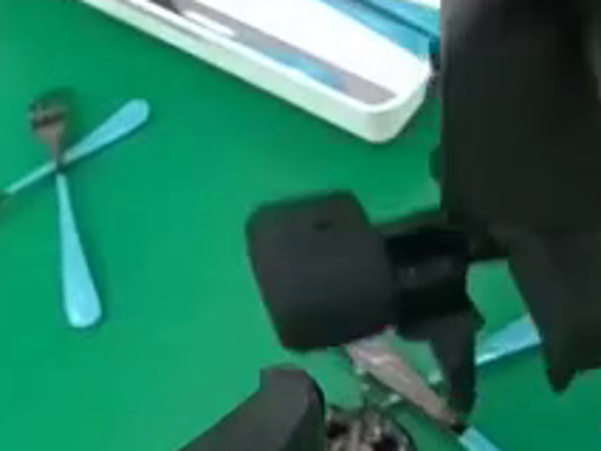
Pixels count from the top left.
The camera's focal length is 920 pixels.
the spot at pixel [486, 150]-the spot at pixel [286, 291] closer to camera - the spot at pixel [486, 150]
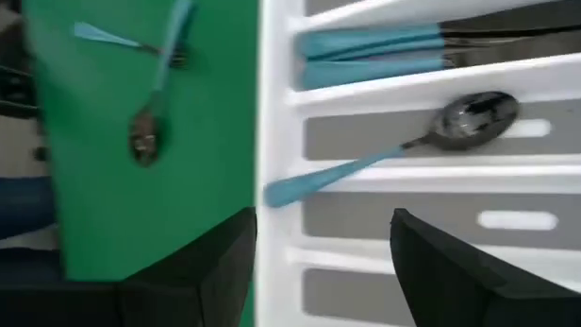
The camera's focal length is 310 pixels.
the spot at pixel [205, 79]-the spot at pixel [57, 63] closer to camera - the spot at pixel [205, 79]
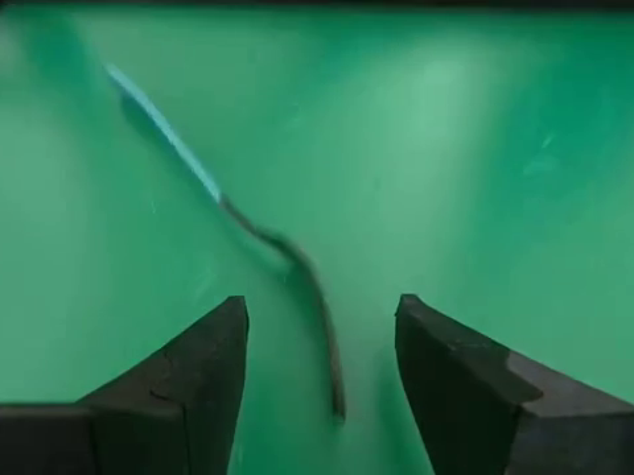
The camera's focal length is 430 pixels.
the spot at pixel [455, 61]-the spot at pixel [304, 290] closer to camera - the spot at pixel [304, 290]
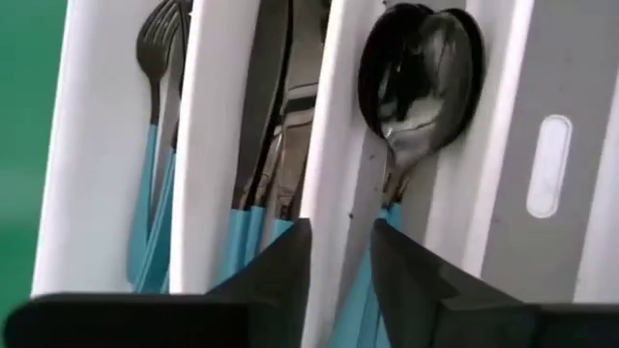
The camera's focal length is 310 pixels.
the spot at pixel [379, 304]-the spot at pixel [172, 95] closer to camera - the spot at pixel [379, 304]
